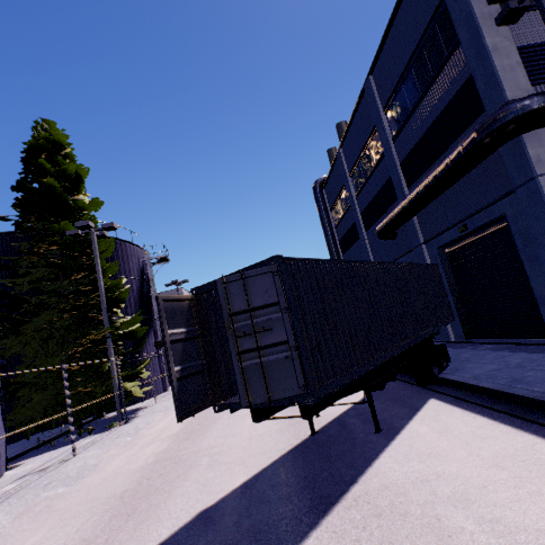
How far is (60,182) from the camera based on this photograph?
2177 centimetres

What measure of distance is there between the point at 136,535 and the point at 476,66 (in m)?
15.3

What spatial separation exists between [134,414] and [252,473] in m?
15.0

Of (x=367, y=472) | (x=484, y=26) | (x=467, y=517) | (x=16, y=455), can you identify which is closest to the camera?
(x=467, y=517)

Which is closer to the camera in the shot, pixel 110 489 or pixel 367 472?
pixel 367 472

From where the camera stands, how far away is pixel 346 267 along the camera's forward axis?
8028 mm

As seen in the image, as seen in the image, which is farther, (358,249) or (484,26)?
(358,249)

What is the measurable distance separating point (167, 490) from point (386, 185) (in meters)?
18.9

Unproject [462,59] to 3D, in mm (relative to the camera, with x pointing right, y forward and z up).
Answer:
(6841, 12539, 7670)

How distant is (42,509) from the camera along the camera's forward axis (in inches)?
327

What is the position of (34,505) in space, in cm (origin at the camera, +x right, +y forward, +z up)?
(-556, 880, -545)

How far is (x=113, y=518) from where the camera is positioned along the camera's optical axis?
677 centimetres

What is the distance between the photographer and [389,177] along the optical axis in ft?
67.5

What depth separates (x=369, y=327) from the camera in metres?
8.05

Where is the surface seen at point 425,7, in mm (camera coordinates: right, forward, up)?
(6105, 13932, 10567)

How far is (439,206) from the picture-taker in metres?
16.1

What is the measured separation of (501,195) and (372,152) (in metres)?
11.9

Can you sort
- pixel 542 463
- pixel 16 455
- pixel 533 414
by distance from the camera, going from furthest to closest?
pixel 16 455 > pixel 533 414 > pixel 542 463

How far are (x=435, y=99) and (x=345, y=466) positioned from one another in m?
14.5

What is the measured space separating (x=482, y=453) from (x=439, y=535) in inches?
85.5

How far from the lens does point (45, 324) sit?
18.1 meters

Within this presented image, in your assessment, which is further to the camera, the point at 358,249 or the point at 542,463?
the point at 358,249

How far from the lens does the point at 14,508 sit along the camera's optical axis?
8.67 meters
